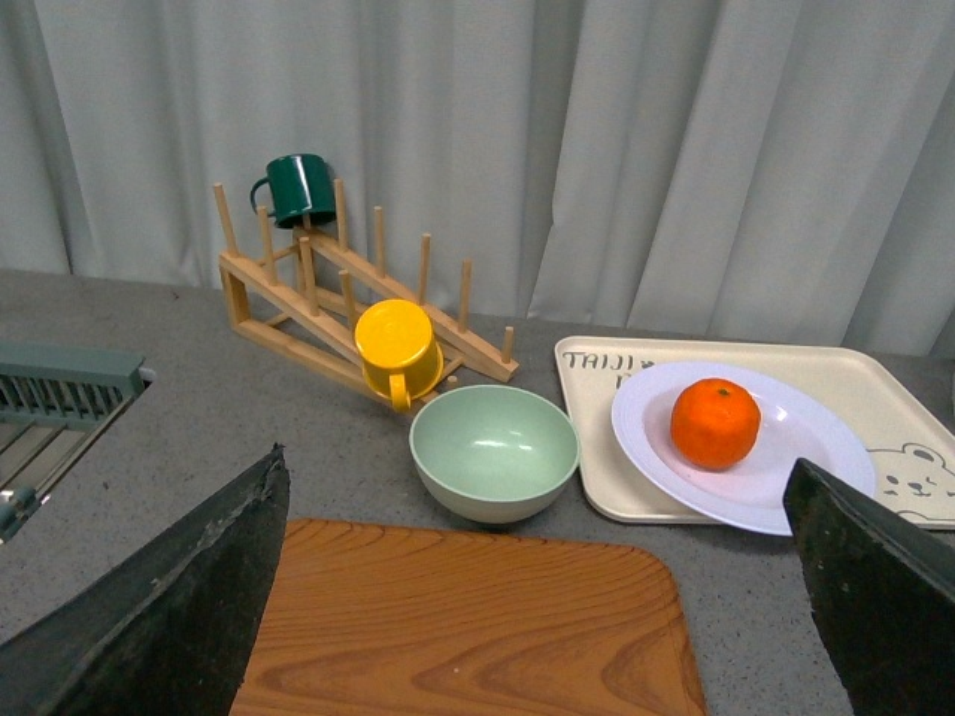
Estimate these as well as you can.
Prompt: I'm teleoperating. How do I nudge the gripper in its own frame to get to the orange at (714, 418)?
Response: It's 0.19m right, 0.22m down and 0.33m forward in the gripper's frame.

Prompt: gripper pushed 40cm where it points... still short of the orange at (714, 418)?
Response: No.

